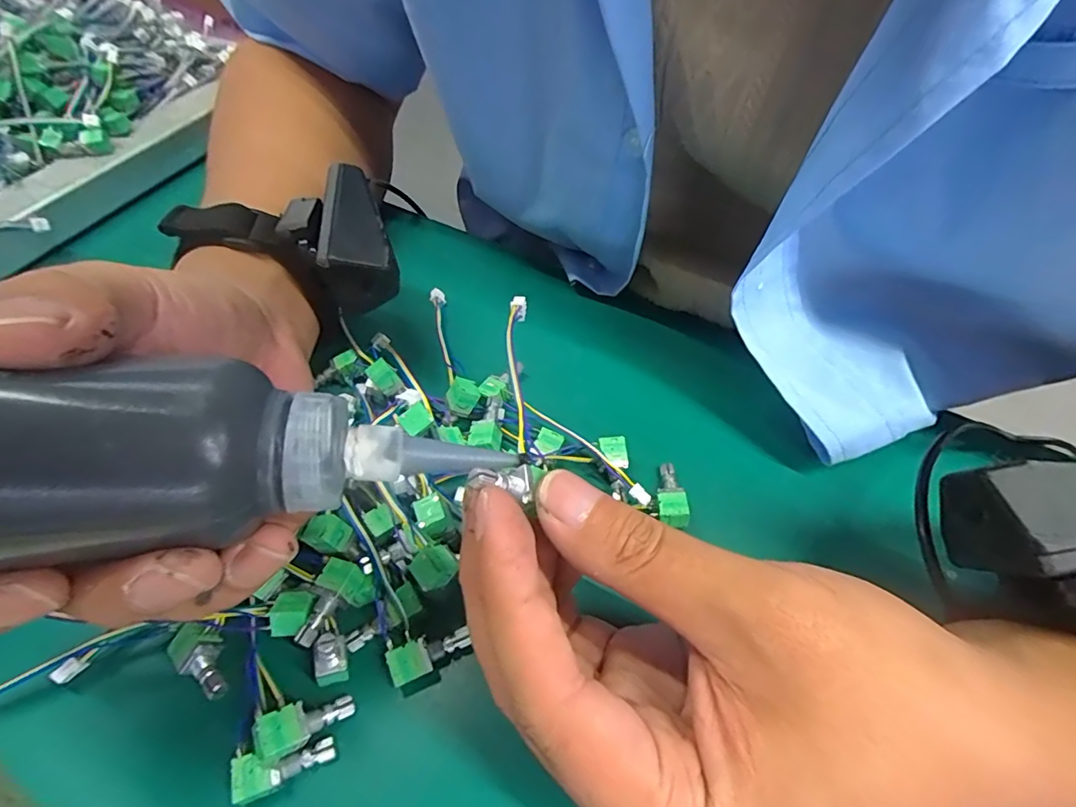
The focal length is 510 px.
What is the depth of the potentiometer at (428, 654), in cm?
17.5
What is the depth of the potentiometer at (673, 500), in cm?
21.3
